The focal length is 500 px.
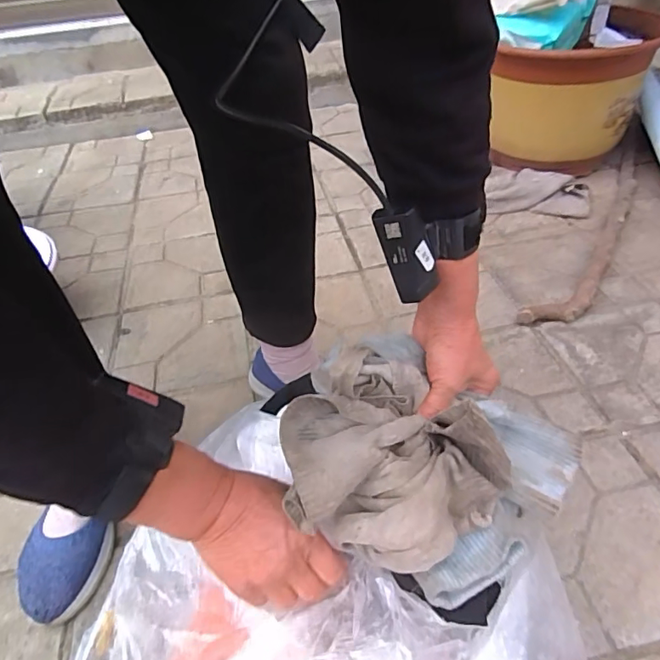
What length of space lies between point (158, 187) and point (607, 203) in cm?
113.6

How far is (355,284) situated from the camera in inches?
39.59

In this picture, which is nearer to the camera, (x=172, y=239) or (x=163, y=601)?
(x=163, y=601)

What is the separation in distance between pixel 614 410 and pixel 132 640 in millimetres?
667

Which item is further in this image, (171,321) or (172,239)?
(172,239)

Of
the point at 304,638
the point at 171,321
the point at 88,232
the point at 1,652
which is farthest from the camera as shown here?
the point at 88,232

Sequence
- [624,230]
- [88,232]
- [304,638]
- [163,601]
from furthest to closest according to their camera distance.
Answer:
[88,232], [624,230], [163,601], [304,638]

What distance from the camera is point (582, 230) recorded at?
1073 millimetres

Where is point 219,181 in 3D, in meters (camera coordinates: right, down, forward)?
(-0.124, -0.166, 0.562)

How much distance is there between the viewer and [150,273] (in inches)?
42.26

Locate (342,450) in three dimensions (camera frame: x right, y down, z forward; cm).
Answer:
(0.9, 8.4, 35.5)

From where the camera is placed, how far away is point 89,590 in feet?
1.921

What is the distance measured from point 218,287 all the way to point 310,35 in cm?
61.1

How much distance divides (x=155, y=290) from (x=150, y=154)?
71.4 cm

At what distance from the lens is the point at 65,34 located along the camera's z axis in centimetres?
173.2

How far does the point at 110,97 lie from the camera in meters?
1.641

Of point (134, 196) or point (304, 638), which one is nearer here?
point (304, 638)

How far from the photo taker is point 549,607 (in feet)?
1.304

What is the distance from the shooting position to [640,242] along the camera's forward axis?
104.4 centimetres

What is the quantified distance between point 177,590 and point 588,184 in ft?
3.941

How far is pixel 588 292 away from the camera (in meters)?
0.894

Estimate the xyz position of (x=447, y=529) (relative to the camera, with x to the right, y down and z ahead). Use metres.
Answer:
(0.084, 0.143, 0.365)

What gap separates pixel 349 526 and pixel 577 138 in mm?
1089
